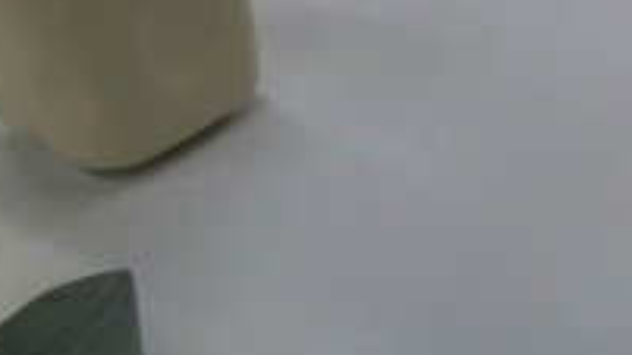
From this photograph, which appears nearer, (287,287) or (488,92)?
(287,287)

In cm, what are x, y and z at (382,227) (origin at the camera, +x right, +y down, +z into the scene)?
(2.0, 1.5, 20.7)

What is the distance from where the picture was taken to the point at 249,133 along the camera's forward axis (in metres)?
0.256

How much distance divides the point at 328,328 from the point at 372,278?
0.022 m

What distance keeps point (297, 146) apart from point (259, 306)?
3.06 inches

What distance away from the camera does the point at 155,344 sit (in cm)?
17.8

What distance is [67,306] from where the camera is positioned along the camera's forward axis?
7.8 centimetres

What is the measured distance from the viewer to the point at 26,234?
220mm

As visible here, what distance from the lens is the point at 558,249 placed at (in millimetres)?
192

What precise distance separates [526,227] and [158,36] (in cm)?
12.7

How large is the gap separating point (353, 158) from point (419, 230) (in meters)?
0.044

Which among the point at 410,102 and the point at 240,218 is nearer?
the point at 240,218

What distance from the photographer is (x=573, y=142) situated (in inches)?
9.25

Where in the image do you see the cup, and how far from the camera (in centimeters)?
(89, 1), 20.3 centimeters

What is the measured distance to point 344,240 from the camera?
204mm

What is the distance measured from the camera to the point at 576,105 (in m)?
0.254

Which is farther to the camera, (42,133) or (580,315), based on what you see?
(42,133)

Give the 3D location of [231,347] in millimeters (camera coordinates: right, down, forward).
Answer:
(-21, 43, 174)
